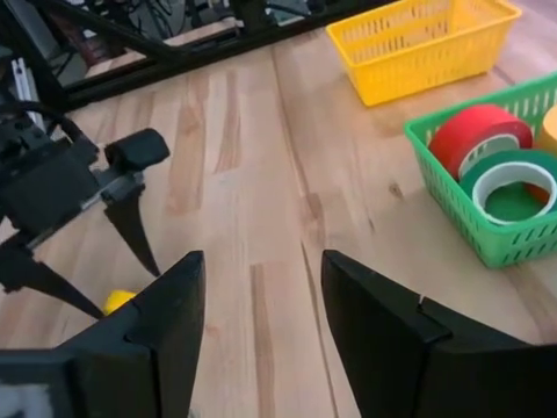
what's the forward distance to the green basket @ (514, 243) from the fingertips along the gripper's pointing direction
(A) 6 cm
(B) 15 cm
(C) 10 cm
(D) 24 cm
C
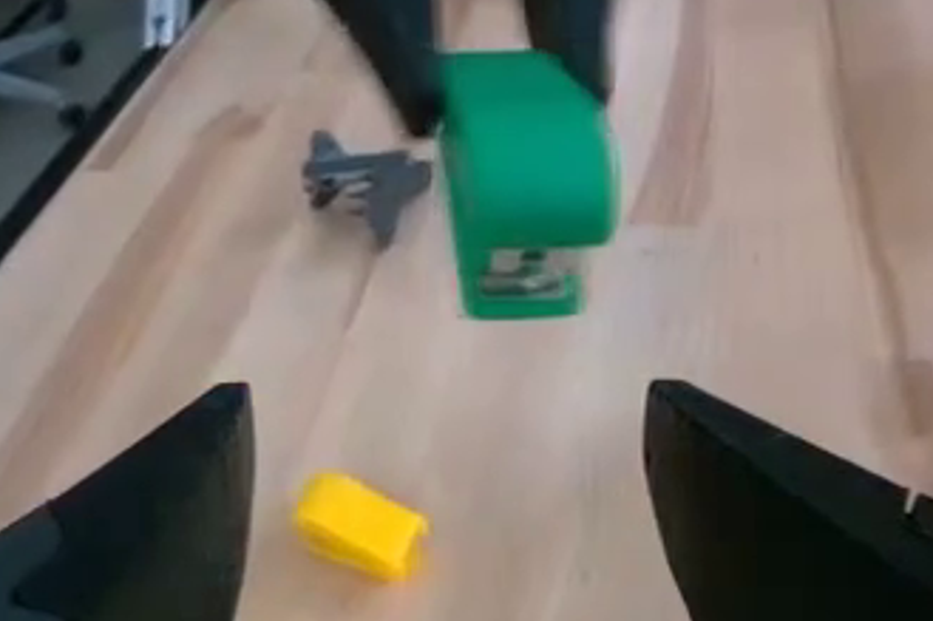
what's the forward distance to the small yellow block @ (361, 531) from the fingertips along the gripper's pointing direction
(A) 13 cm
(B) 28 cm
A
